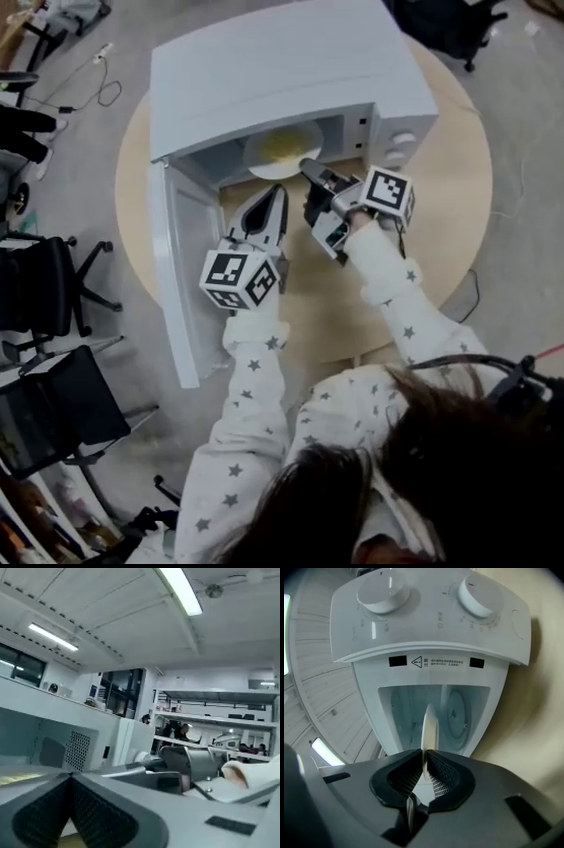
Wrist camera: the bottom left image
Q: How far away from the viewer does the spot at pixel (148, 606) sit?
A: 2.56 m.
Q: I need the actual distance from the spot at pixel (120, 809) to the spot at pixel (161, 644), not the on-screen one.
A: 4.09 m.
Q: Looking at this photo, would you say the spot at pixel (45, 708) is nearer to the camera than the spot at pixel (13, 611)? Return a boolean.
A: True
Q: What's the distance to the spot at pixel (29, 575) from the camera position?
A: 1.59 m.
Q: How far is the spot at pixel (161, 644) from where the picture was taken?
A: 3.80 m.
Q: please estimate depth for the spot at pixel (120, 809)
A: 0.07 m.
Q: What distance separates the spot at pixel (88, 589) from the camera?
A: 2.15 m.
